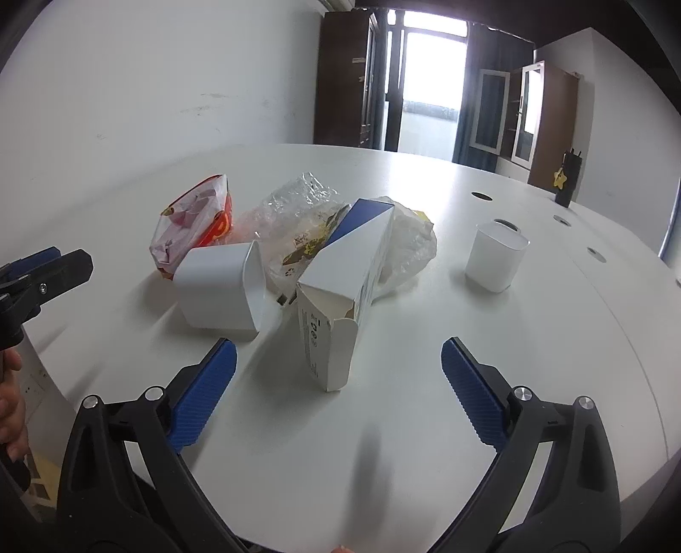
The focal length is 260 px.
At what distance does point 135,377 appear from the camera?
0.471 ft

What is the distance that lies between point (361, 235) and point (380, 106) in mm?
3336

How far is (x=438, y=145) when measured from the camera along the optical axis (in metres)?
3.057

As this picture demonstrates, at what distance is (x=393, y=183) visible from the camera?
587 mm

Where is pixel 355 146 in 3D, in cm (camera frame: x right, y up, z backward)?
(16.2, 116.1, -227.2)

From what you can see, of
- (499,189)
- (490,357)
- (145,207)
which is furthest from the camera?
(499,189)

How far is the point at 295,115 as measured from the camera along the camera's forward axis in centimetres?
180.7

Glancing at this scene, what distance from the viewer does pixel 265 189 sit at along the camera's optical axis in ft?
1.646

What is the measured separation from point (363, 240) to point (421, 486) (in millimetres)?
158

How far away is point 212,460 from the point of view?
4.33 inches

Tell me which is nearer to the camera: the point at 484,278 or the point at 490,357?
the point at 490,357

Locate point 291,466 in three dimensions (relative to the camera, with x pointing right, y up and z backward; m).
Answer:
(-0.026, -0.111, -0.116)

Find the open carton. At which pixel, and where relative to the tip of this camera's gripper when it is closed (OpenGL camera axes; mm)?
(341,294), offset (0, 25, 3)

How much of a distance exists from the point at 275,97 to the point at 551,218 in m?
1.690

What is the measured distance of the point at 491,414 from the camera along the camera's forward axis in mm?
64

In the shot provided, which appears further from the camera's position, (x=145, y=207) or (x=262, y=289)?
(x=145, y=207)

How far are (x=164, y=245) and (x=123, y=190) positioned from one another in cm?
65.6

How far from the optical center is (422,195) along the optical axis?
53.2cm
